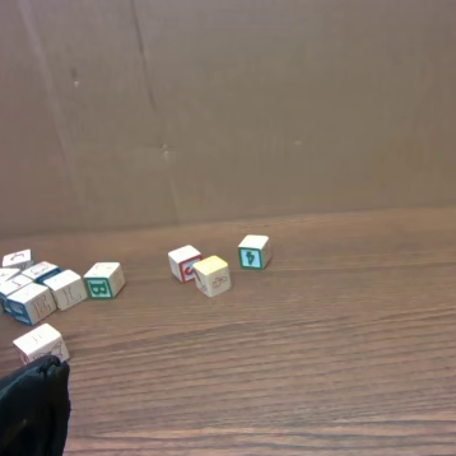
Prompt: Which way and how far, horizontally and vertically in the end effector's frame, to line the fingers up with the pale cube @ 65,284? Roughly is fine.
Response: 24 cm left, then 17 cm down

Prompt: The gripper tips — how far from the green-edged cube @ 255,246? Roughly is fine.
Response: 40 cm

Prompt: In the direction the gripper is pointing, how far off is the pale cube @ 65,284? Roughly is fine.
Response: 31 cm

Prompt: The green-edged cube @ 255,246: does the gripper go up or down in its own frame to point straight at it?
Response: down

